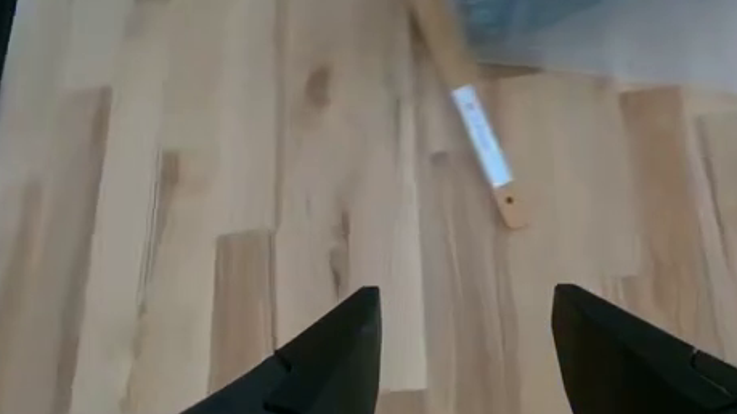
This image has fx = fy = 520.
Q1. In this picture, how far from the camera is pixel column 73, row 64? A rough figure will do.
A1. about 16 inches

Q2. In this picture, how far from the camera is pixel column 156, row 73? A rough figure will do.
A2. about 16 inches

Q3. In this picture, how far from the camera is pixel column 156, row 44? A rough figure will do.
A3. about 16 inches

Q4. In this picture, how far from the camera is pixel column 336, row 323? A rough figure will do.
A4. about 3 inches

